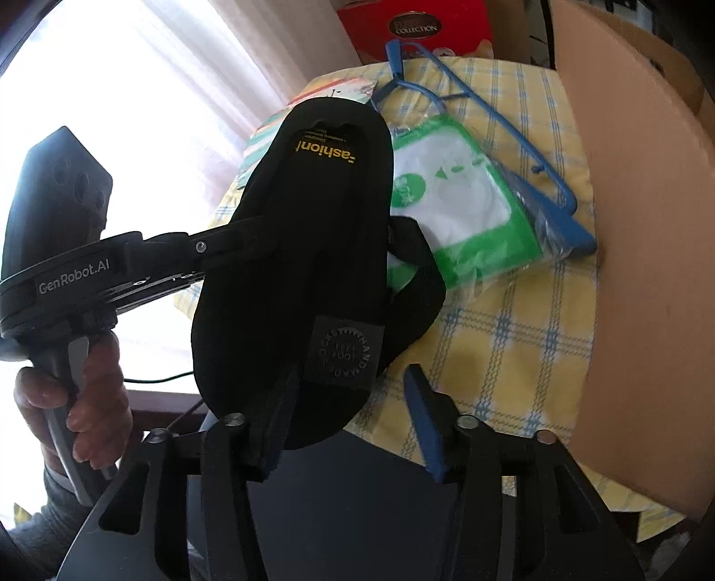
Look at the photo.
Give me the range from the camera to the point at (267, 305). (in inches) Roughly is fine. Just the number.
5
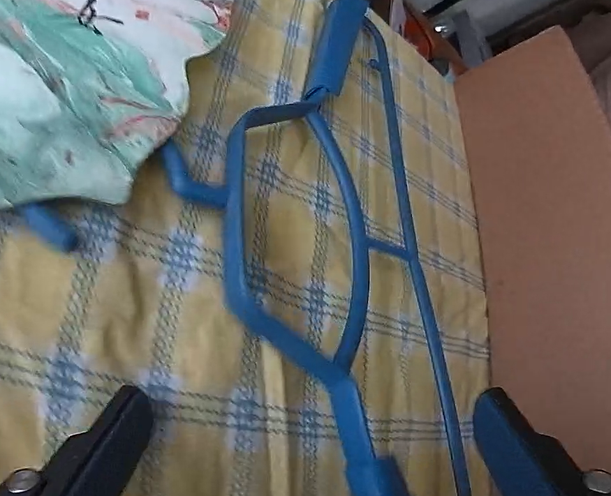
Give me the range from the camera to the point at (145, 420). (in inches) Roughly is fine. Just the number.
4
